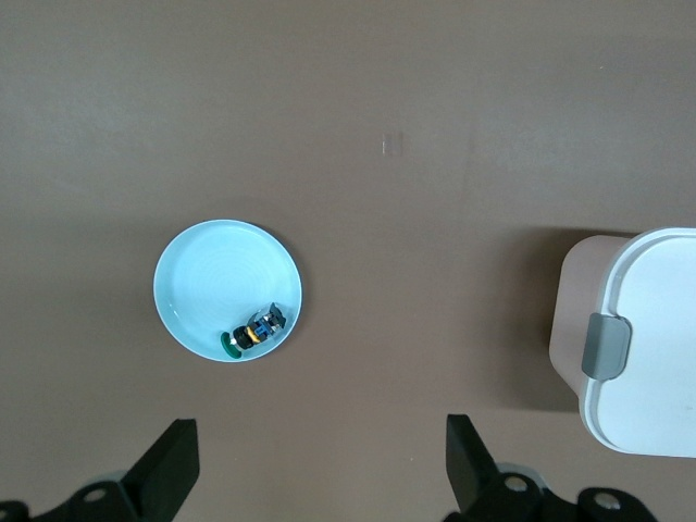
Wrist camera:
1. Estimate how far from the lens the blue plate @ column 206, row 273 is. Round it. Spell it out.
fifty-four centimetres
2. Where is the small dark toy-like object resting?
It is on the round light blue plate.
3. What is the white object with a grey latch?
A lidded container
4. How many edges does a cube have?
Twelve
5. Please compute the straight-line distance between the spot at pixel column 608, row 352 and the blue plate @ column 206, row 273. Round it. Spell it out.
forty-six centimetres
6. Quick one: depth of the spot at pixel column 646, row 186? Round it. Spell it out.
fifty-two centimetres
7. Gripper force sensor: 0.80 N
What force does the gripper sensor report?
0.80 N
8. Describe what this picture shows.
A light blue plate holding a small dark toy-like object sits on a plain brownish-grey surface, with a white lidded container at the right and black gripper fingers at the bottom edge.
